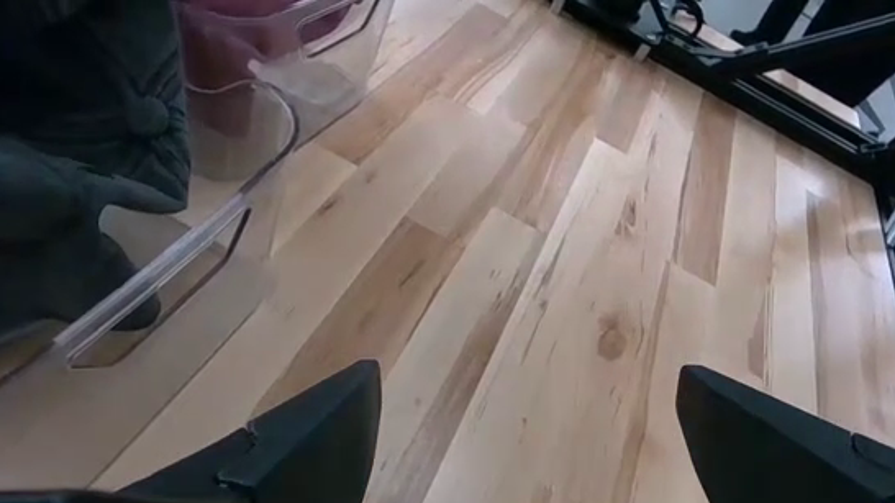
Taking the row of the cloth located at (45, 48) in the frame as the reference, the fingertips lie below it.
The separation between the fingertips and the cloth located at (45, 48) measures 23.0 centimetres.
